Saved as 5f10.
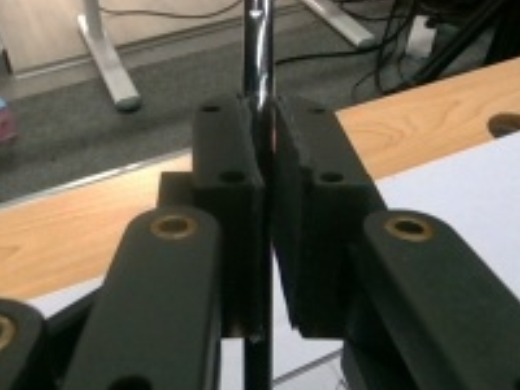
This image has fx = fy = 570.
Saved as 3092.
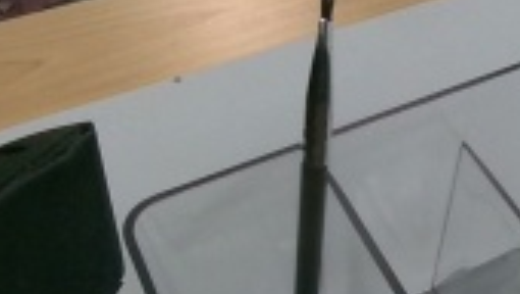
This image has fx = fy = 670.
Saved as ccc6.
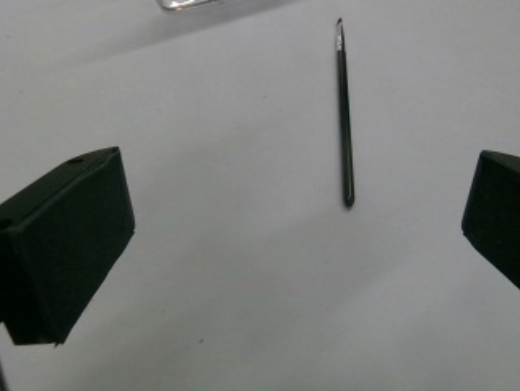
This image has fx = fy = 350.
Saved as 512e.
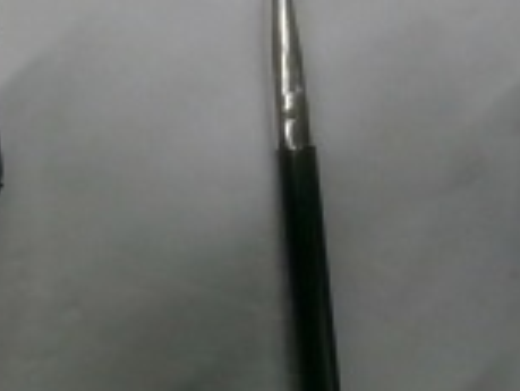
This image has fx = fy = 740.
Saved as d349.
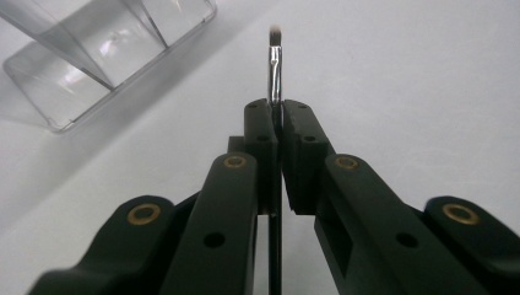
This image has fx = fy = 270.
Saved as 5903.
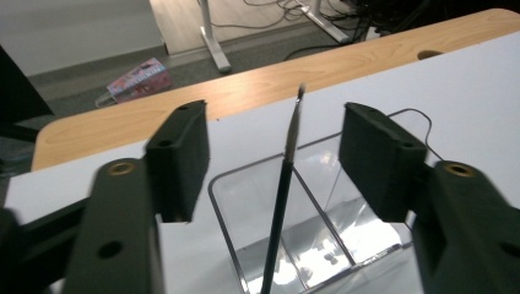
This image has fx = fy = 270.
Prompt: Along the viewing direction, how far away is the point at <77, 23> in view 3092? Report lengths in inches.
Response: roughly 15.0 inches

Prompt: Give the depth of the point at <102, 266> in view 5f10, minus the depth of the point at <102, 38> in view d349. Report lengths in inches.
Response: 7.8 inches

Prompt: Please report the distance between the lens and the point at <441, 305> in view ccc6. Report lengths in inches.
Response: roughly 6.1 inches

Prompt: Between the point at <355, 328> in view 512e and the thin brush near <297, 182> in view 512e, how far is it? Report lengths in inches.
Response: roughly 1.0 inches

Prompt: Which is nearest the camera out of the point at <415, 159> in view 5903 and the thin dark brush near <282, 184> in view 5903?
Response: the point at <415, 159> in view 5903

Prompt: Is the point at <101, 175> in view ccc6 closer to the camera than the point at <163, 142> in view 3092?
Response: yes

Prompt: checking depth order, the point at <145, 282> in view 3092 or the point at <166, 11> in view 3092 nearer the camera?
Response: the point at <145, 282> in view 3092

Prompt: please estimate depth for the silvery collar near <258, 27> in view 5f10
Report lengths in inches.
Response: roughly 4.6 inches

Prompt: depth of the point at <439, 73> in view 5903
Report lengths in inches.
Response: roughly 13.8 inches

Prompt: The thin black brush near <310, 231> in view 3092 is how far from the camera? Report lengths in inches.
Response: roughly 5.8 inches

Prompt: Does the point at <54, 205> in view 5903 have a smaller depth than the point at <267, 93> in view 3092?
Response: yes

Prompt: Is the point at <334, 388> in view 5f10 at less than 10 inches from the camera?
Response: yes

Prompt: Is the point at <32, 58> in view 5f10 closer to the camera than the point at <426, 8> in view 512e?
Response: no

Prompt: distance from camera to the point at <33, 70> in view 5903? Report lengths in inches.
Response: roughly 53.9 inches

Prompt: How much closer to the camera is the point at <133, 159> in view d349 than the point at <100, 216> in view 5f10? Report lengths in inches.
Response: 9.3 inches

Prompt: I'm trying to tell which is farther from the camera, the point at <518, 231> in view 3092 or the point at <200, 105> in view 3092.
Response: the point at <200, 105> in view 3092

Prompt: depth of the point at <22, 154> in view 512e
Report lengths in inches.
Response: roughly 4.4 inches

